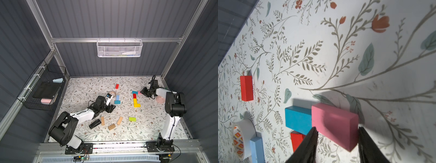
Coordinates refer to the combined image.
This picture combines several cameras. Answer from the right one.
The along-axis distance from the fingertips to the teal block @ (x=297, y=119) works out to 0.03 metres.
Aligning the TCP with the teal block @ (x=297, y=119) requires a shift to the left.
